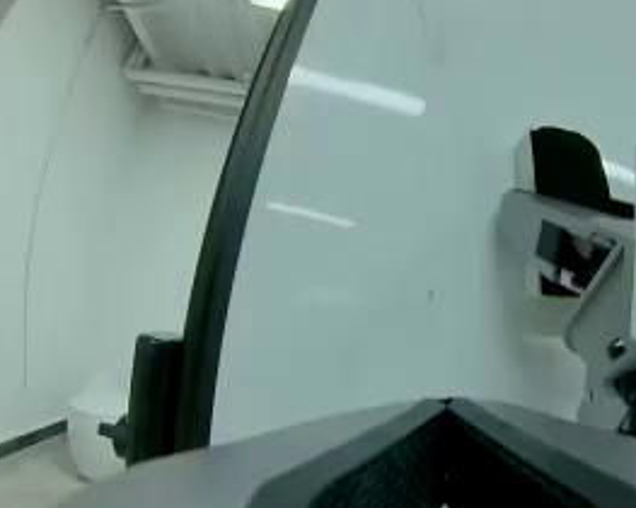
[request] Estimate, in the real 3D scene, the distance from the whiteboard at (395,143) to the spot at pixel (218,223). In mm, please. Digits only.
[reply] 116
[request] Depth order question: does the whiteboard at (395,143) come after the spot at pixel (262,460) going away from the camera?
[reply] yes
[request] From the spot at pixel (586,332), how far is the spot at pixel (129,185), in mm? Digits only.
[reply] 3105
[request] I'm trying to figure out if the spot at pixel (586,332) or the spot at pixel (247,373) is closer to the camera. Which?
[reply] spot at pixel (586,332)
[request] Which is closest to the camera between the spot at pixel (129,185) and the spot at pixel (383,168)?
[reply] spot at pixel (383,168)
[request] Report the point-to-point distance between the spot at pixel (383,168) and the spot at pixel (247,373). In mm, please. Digits only.
[reply] 142
[request] depth of the spot at pixel (218,223)
In mm, please. Digits only.
[reply] 203
[request] How far away does the spot at pixel (153,64) sit from the point where this was shot, in mm? Digits only.
[reply] 2522
